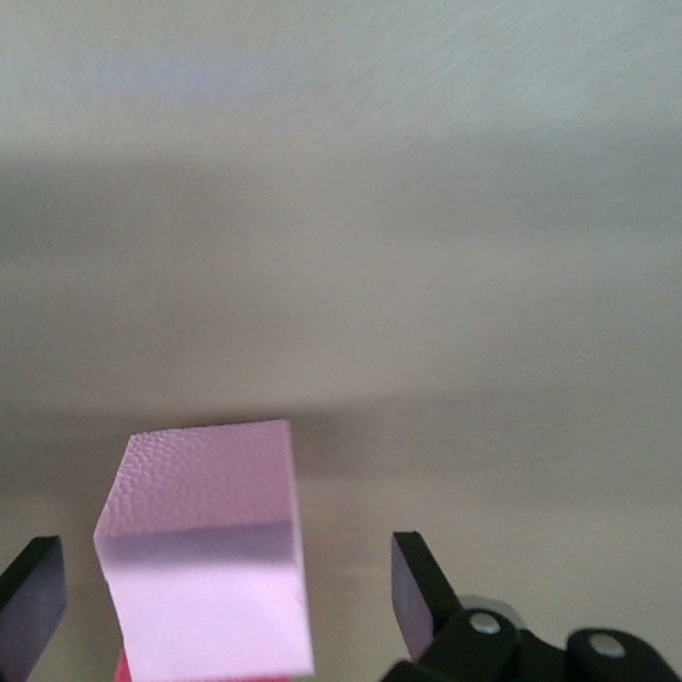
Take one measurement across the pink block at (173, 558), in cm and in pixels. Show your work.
Actual size ≈ 5.5 cm
Opposite edges: (103, 565), (300, 546)
Apparent size = sqrt((300 - 103)^2 + (565 - 546)^2) = 198 px
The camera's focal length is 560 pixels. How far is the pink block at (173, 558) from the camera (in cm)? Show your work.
Depth = focal length * actual size / apparent size = 560 * 5.5 / 198 = 15.6 cm
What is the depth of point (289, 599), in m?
0.16
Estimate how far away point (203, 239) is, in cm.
18.6
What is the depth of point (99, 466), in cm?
21.7
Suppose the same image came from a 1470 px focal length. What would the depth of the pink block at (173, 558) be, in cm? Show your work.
Depth = focal length * actual size / apparent size = 1470 * 5.5 / 198 = 40.8 cm
